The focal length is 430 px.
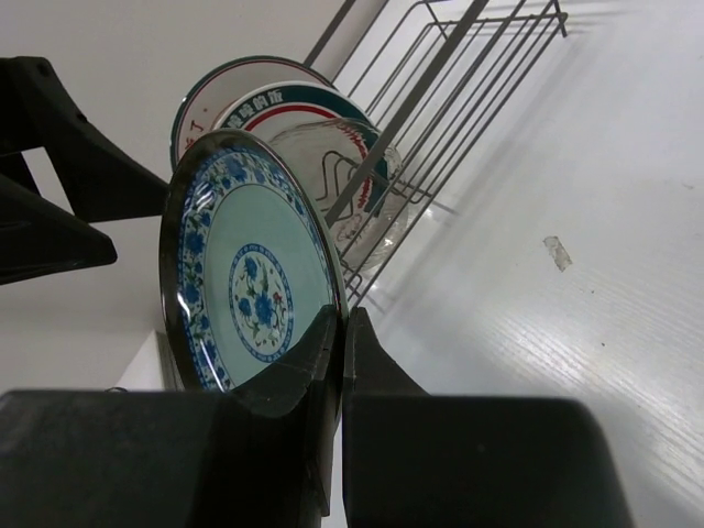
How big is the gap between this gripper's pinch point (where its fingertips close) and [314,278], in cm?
2.2

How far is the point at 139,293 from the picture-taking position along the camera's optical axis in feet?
2.42

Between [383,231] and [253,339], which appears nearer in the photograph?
[253,339]

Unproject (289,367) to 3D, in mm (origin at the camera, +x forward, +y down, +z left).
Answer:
(90, 22, 15)

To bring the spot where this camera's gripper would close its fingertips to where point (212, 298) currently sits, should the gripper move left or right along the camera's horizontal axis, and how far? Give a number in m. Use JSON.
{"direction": "left", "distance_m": 0.071}

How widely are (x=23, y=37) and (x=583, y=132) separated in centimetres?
66.8

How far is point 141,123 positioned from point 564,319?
2.102ft

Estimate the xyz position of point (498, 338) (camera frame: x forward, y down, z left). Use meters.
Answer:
(0.300, 0.054, -0.095)

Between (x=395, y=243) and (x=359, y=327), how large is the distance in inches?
12.00

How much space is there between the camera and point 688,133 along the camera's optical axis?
270mm

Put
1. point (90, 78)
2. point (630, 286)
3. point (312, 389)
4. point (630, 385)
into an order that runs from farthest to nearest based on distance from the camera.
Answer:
point (90, 78) > point (630, 286) > point (630, 385) > point (312, 389)

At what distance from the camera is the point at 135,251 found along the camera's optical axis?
27.97 inches

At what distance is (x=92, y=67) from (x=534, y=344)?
661 millimetres

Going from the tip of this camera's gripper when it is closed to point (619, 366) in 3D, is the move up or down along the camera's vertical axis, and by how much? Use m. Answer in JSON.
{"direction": "down", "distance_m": 0.040}

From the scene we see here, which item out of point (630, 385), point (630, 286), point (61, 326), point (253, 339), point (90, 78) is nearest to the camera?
point (253, 339)

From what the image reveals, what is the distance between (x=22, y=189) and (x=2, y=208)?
11 millimetres

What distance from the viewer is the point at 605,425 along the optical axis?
232mm

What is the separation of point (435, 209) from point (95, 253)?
0.28m

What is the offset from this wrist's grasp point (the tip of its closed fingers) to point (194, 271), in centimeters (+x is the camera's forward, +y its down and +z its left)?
(7.9, -1.4, 8.3)

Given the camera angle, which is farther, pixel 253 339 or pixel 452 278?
pixel 452 278

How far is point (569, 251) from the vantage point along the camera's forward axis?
29.2 cm

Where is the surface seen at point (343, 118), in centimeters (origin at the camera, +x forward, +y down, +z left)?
(41.5, -13.7, 1.7)

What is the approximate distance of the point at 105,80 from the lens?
0.60 meters

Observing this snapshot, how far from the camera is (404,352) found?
1.161ft

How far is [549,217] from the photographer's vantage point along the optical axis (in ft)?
1.03

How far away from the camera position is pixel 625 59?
327 mm

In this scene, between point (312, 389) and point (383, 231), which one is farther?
point (383, 231)
